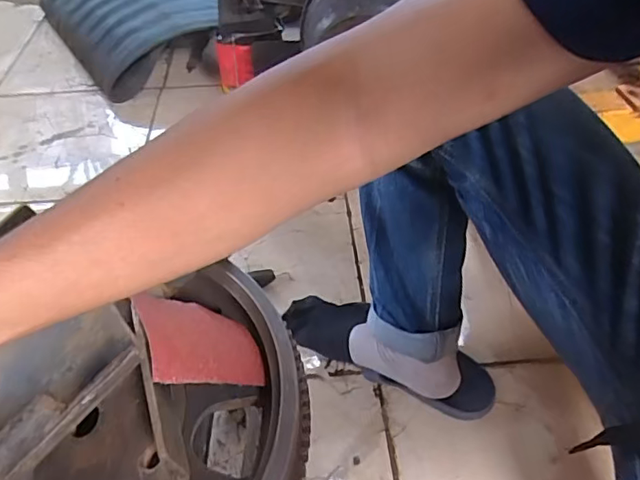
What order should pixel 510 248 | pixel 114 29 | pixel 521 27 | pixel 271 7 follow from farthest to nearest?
pixel 114 29 > pixel 271 7 > pixel 510 248 > pixel 521 27

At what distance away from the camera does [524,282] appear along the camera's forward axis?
0.479 meters

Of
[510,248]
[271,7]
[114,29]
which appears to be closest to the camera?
[510,248]

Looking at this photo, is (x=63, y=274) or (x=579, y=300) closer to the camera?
(x=63, y=274)

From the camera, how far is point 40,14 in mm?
1511

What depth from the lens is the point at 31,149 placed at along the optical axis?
110.5cm

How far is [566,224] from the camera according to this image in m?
0.434

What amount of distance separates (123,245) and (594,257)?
0.358 metres

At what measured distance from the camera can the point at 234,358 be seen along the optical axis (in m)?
0.353

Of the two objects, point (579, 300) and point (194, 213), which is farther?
point (579, 300)

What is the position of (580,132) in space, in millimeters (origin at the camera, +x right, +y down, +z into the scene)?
(213, -88, 432)

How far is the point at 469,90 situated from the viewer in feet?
0.784

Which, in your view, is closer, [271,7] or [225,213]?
[225,213]

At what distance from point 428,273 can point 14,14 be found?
5.095 feet

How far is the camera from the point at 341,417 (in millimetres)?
692

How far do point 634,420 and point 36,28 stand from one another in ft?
5.455

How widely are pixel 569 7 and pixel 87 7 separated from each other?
1.478 meters

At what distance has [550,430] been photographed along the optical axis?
67.6 centimetres

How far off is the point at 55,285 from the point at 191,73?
1.199 meters

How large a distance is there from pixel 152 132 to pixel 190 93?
0.131 m

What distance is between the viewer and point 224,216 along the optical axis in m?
0.259

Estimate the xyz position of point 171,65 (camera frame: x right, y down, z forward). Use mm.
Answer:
(-376, -443, 1341)

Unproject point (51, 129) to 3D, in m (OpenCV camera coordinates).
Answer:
(-0.582, -0.241, 1.149)
